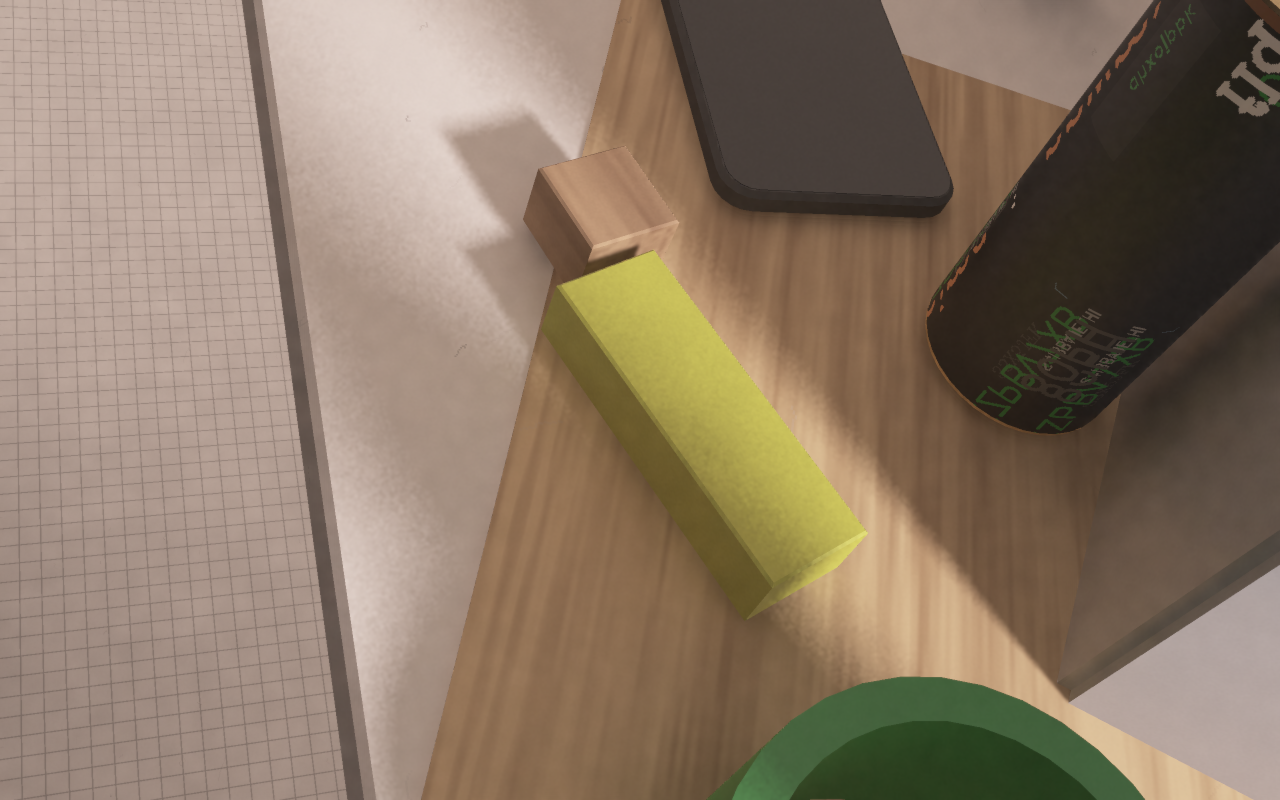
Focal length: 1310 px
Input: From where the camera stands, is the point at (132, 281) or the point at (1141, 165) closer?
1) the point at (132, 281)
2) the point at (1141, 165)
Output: 2)
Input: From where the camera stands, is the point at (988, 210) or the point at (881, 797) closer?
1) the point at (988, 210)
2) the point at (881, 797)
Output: 2)
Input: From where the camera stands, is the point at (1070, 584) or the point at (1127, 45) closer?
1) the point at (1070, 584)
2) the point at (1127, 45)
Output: 2)
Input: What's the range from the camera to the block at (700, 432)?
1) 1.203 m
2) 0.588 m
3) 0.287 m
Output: 3)
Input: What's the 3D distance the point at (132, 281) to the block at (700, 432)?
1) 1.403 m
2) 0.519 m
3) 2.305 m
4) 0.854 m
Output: 4)
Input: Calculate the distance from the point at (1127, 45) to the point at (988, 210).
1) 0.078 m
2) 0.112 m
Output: 2)
